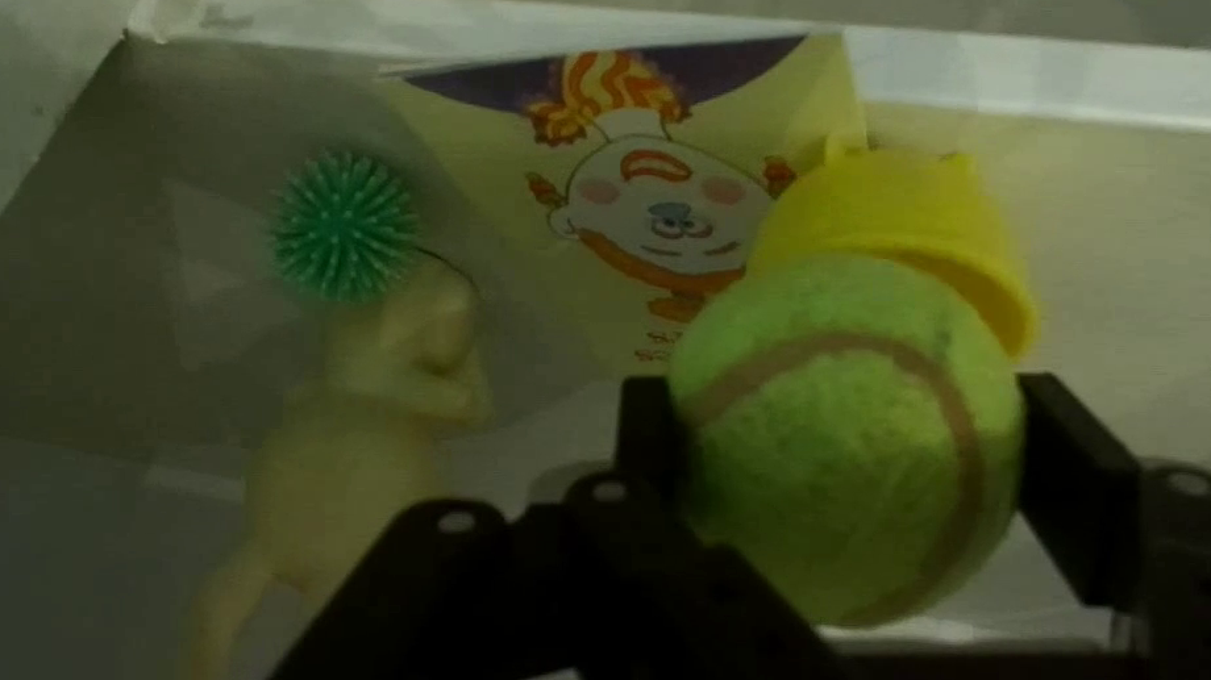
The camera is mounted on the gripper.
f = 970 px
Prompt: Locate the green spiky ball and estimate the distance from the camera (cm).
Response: (345, 226), 24.0 cm

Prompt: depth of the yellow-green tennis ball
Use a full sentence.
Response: The estimated depth of the yellow-green tennis ball from the camera is 14.1 cm.

